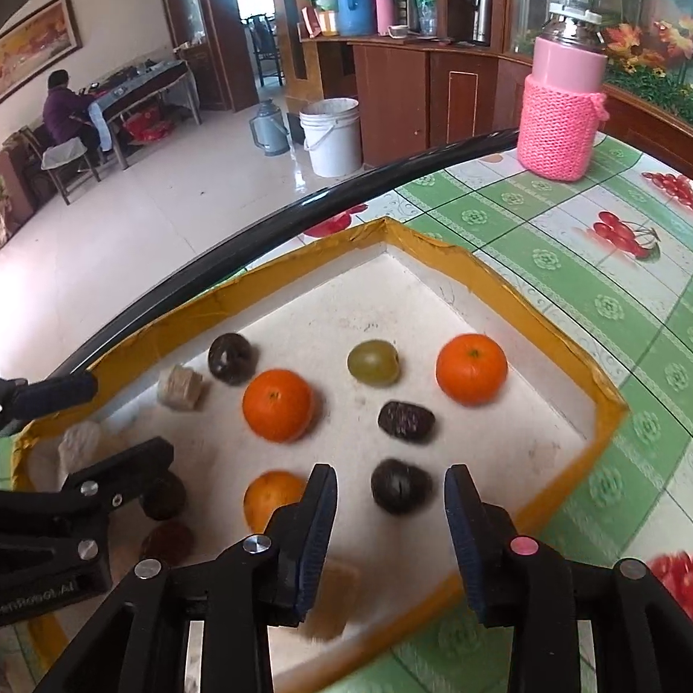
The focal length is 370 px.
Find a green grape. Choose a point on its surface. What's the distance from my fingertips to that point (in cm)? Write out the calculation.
Where the fingertips would meet: at (390, 481), depth ≈ 12.9 cm
Green grape: at (372, 362), depth ≈ 18.0 cm
Forward = object depth − fingertip depth = 18.0 − 12.9 = 5.1 cm
Right of the fingertips ≈ -0.8 cm
Down from the fingertips ≈ -4.4 cm
Total distance = √(forward² + right² + down²) = √(5.1² + (-0.8)² + (-4.4)²) = 6.8 cm
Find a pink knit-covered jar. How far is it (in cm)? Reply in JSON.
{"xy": [562, 93], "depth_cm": 22.0}
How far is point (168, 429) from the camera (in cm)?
18.3
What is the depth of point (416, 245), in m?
0.210
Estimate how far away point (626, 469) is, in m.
0.160
